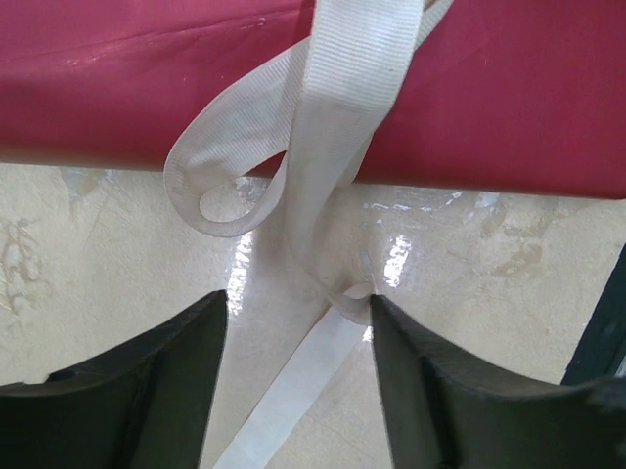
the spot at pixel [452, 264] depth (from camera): 18.9 cm
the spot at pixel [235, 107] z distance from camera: 11.0 cm
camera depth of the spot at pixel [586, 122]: 13.1 cm
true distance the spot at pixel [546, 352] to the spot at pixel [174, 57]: 21.5 cm
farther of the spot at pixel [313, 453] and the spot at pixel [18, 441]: the spot at pixel [313, 453]
